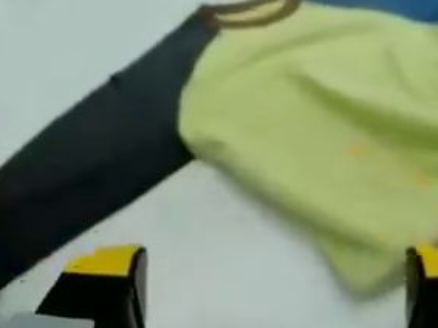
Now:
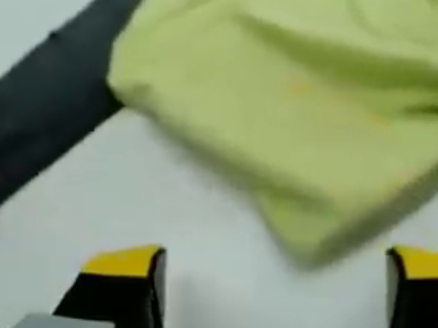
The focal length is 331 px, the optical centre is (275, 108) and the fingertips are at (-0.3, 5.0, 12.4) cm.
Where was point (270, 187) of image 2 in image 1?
[331, 235]
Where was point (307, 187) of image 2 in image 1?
[361, 234]
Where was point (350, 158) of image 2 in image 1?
[396, 212]
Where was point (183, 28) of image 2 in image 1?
[244, 86]
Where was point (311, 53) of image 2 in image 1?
[358, 113]
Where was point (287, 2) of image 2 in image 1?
[335, 62]
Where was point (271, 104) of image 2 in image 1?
[328, 162]
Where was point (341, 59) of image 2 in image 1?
[385, 120]
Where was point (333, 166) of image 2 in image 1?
[383, 219]
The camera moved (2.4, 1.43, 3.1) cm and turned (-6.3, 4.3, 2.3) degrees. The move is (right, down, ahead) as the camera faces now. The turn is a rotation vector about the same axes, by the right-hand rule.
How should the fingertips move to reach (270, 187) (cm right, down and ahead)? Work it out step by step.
In image 1: (331, 235)
Lens distortion: too large to triangulate
Depth by eye ~ 16.4 cm
Right of the camera = (x - centre x) * depth / focal length = (270 - 275) * 16.4 / 331 = -0.2 cm
Down from the camera = (y - centre y) * depth / focal length = (187 - 108) * 16.4 / 331 = 3.9 cm
Offset = (right, down, depth) - fingertips = (-0.2, 3.9, 16.4) - (-0.3, 5.0, 12.4) = (0.1, -1.1, 4.0) cm
Is that point where the fingertips would close? no
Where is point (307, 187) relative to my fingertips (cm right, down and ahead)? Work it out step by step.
In image 1: (361, 234)
Lens distortion: too large to triangulate
Depth by eye ~ 15.6 cm
Right of the camera ~ 1.5 cm
Down from the camera ~ 3.9 cm
Offset = (right, down, depth) - fingertips = (1.5, 3.9, 15.6) - (-0.3, 5.0, 12.4) = (1.8, -1.1, 3.2) cm
Is that point where the fingertips would close? no
